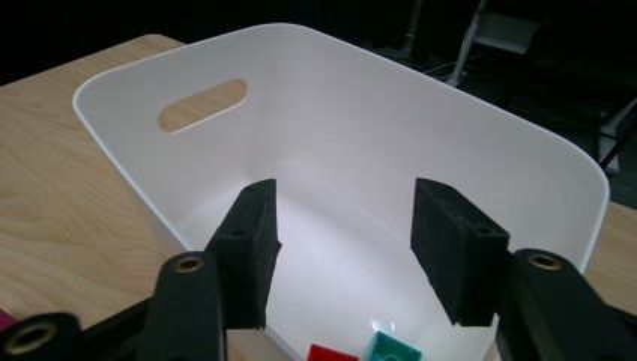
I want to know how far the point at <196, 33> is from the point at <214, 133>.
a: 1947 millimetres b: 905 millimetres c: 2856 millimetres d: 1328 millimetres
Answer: d
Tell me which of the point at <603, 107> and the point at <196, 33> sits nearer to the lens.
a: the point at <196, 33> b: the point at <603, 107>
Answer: a
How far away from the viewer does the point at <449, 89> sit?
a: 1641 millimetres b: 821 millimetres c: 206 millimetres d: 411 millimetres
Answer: c
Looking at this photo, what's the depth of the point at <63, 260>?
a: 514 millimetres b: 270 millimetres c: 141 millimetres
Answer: b
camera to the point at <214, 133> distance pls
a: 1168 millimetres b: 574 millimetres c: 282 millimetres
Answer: c
